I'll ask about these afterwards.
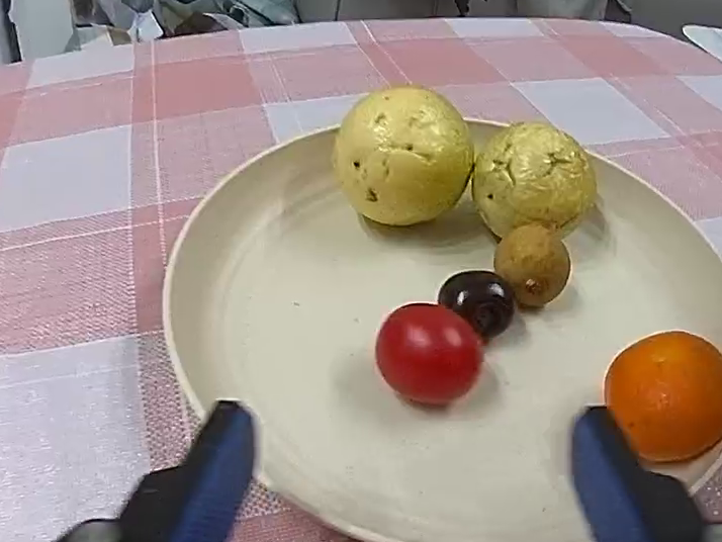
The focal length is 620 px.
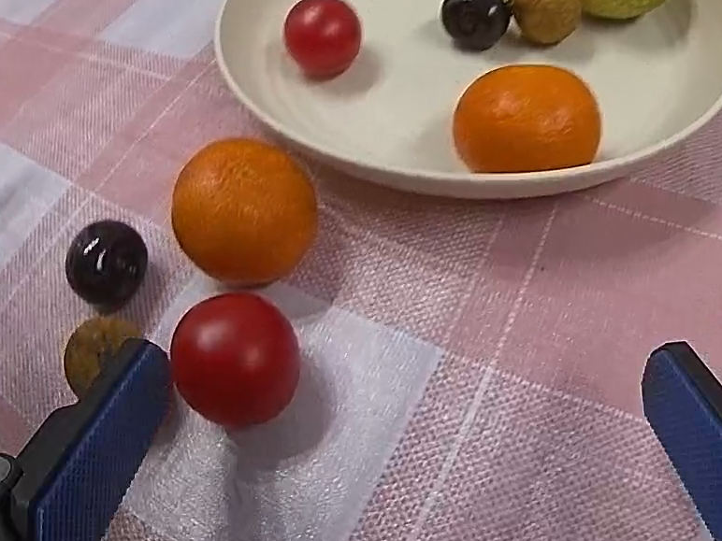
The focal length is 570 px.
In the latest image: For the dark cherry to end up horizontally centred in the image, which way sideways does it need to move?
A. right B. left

B

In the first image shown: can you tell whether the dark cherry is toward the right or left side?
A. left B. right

B

